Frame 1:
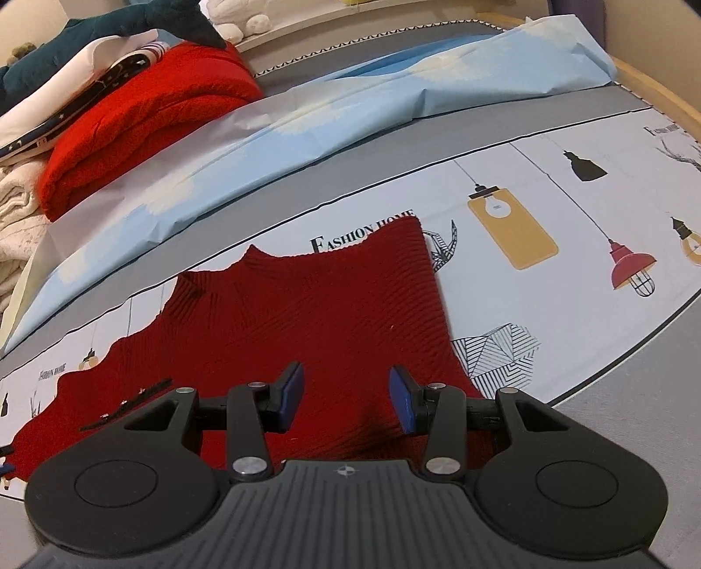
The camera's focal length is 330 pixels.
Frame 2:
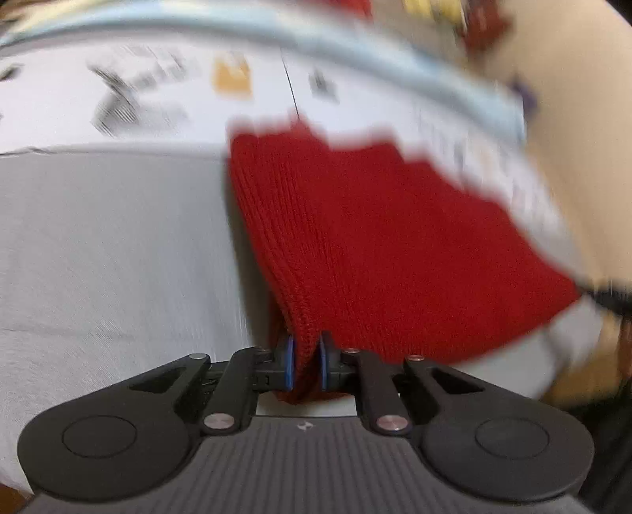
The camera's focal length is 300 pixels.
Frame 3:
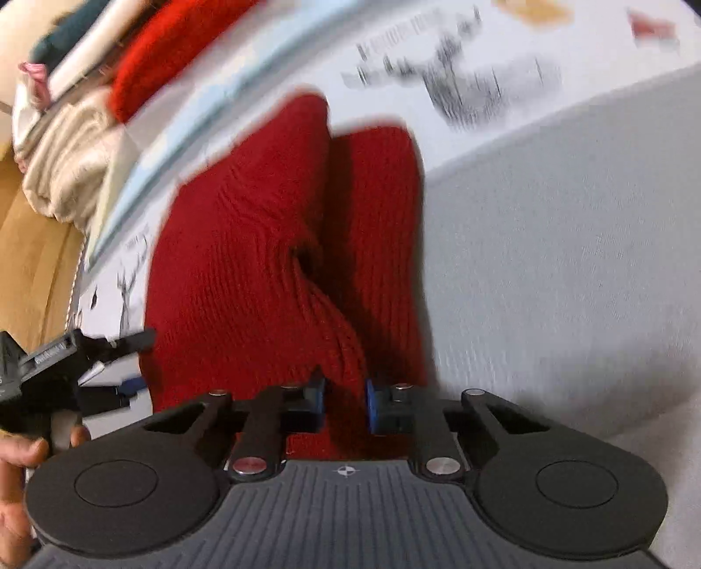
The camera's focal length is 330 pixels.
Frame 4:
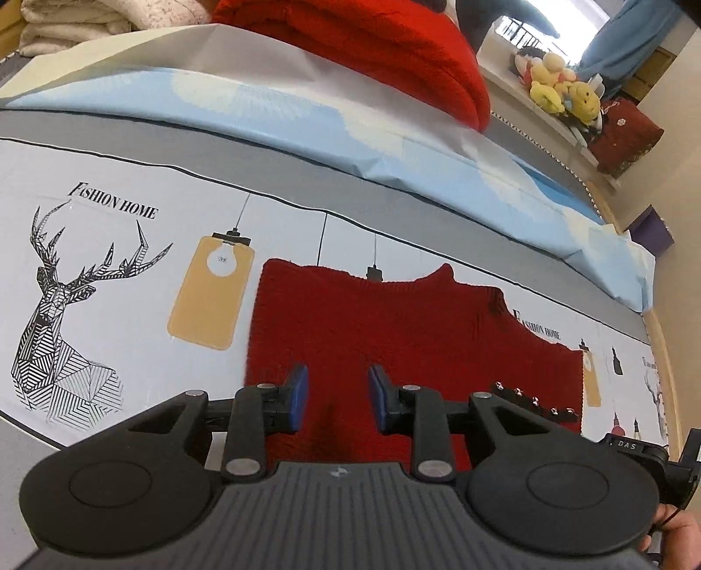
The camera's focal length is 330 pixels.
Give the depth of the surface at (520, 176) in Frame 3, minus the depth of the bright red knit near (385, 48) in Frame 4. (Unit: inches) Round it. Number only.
-9
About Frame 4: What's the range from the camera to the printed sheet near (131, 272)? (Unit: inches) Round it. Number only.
10
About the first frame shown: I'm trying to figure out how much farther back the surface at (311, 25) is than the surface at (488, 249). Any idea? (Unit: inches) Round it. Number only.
19
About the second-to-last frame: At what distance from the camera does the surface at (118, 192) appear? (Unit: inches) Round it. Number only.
29
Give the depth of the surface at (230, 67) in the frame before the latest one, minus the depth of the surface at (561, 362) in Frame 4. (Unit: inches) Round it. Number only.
8
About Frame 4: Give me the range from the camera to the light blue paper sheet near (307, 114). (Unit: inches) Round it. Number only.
18
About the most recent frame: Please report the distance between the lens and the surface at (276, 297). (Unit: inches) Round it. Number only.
12
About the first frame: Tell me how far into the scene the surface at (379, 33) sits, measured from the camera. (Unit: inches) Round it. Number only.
34
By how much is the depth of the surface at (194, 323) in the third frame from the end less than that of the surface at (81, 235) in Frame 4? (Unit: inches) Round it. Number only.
2
